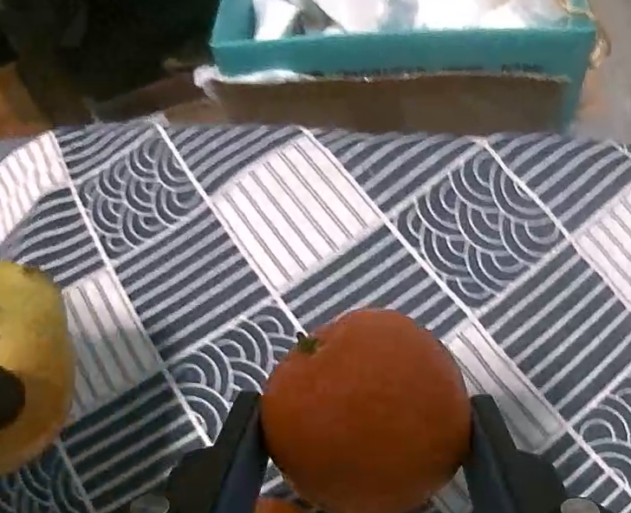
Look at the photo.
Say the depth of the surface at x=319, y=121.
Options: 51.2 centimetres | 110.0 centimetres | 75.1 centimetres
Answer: 51.2 centimetres
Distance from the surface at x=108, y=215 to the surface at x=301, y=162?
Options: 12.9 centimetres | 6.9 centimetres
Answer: 12.9 centimetres
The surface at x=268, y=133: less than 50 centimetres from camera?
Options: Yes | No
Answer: Yes
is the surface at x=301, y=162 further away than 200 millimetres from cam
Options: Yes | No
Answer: Yes
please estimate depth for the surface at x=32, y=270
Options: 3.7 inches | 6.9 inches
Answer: 6.9 inches
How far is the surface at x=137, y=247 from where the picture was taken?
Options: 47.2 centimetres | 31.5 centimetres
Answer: 31.5 centimetres
